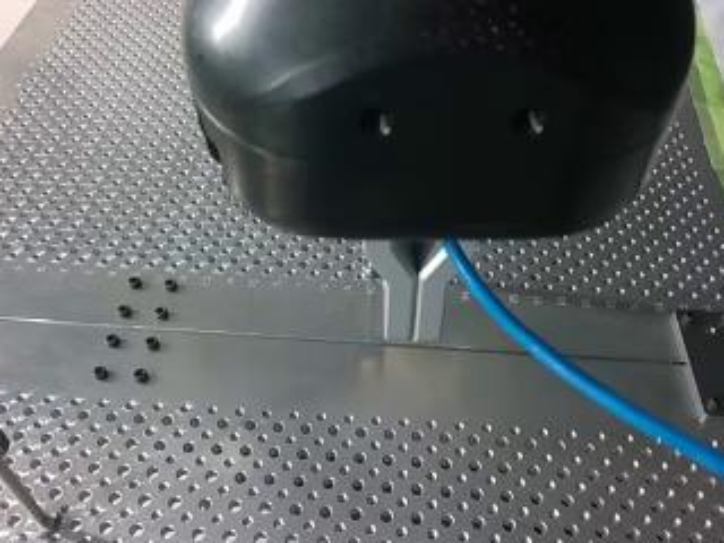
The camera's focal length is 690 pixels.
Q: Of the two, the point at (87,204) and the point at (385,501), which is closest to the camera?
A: the point at (385,501)
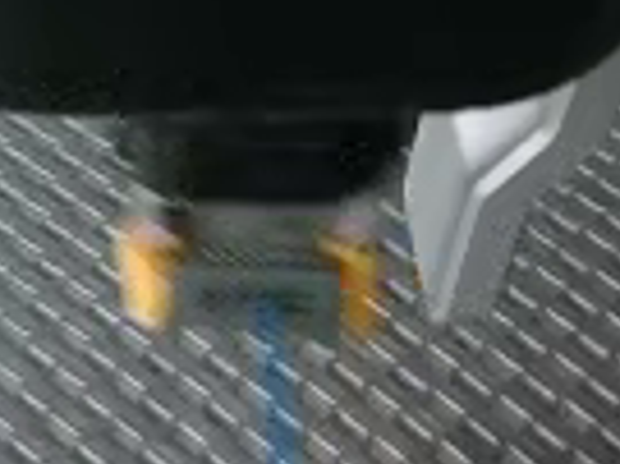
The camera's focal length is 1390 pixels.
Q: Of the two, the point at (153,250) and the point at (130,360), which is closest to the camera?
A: the point at (153,250)
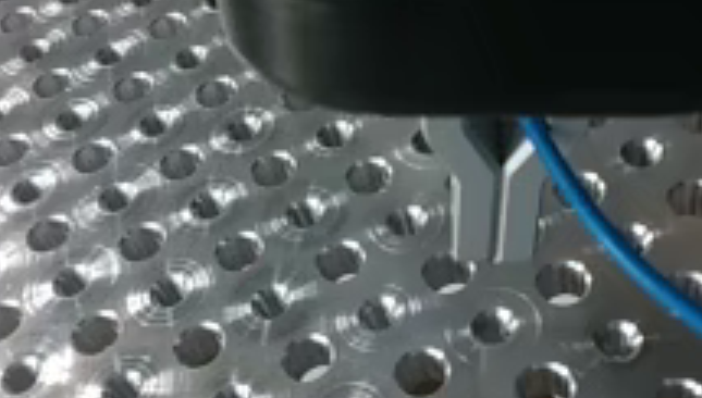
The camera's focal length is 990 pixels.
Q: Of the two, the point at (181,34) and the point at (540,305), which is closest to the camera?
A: the point at (540,305)
